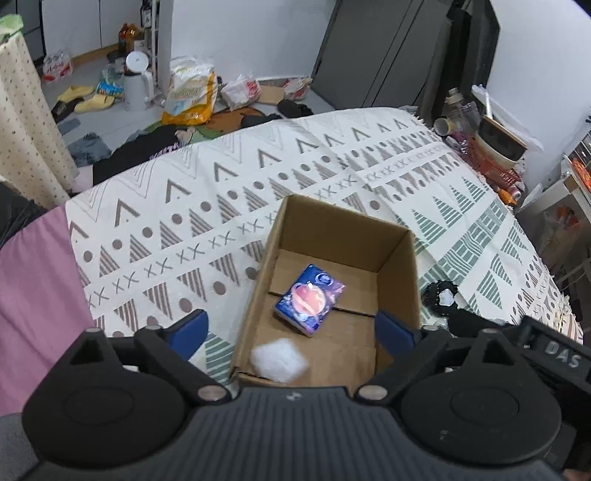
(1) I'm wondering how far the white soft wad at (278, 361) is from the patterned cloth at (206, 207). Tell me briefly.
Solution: About 0.240m apart.
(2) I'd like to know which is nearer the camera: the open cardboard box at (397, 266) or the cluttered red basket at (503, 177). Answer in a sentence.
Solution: I'd say the open cardboard box.
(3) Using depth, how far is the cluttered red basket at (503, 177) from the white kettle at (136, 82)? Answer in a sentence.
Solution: I get 1.520m.
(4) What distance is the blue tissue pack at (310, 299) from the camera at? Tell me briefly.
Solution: About 0.300m.
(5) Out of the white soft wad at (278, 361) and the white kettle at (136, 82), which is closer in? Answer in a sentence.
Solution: The white soft wad is the nearer one.
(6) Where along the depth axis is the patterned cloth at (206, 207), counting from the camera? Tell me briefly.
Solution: Approximately 0.381m.
